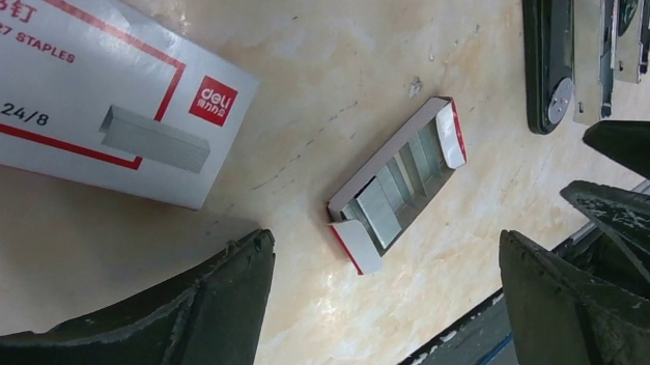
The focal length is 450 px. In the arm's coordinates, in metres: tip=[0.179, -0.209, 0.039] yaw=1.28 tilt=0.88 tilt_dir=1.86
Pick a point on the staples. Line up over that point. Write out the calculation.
Staples: pixel (400, 185)
Spot straight below the gripper: (338, 218)
Gap right in the image ≈ 0.034 m
Gap up in the image ≈ 0.002 m
Image right, in the arm's axes = (cos(yaw), sin(yaw)) = (cos(1.28), sin(1.28)) = (0.287, 0.958)
Image up, in the arm's axes = (-sin(yaw), cos(yaw)) = (-0.958, 0.287)
Move = gap right × image right + gap up × image up = 0.034 × (0.287, 0.958) + 0.002 × (-0.958, 0.287) = (0.008, 0.033) m
Target = tip + move = (0.179, -0.209) + (0.008, 0.033) = (0.187, -0.176) m
Distance to move = √(0.008² + 0.033²) = 0.034 m
Already lined up (within 0.02 m)? 0.034 ≥ 0.02, so no
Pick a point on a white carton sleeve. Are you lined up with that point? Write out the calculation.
White carton sleeve: pixel (62, 69)
Spot straight below the gripper: (338, 218)
Gap right in the image ≈ -0.073 m
Gap up in the image ≈ 0.065 m
Image right, in the arm's axes = (cos(yaw), sin(yaw)) = (cos(1.28), sin(1.28)) = (0.287, 0.958)
Image up, in the arm's axes = (-sin(yaw), cos(yaw)) = (-0.958, 0.287)
Move = gap right × image right + gap up × image up = -0.073 × (0.287, 0.958) + 0.065 × (-0.958, 0.287) = (-0.083, -0.051) m
Target = tip + move = (0.179, -0.209) + (-0.083, -0.051) = (0.096, -0.260) m
Distance to move = √((-0.083)² + (-0.051)²) = 0.097 m
Lined up (within 0.02 m)? 0.097 ≥ 0.02, so no
